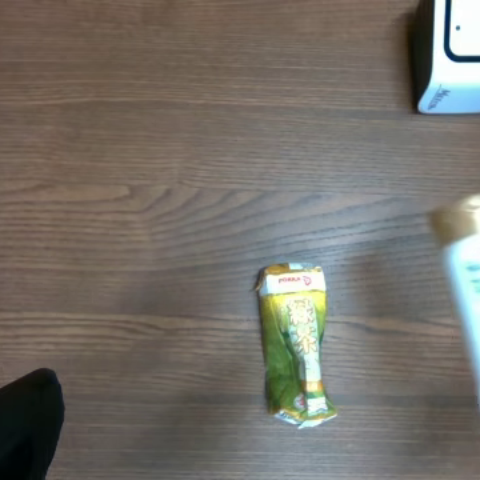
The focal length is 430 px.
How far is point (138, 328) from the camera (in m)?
0.398
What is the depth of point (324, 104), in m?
0.444
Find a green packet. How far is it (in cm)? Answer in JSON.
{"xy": [294, 291], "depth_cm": 37.1}
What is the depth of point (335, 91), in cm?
44.7
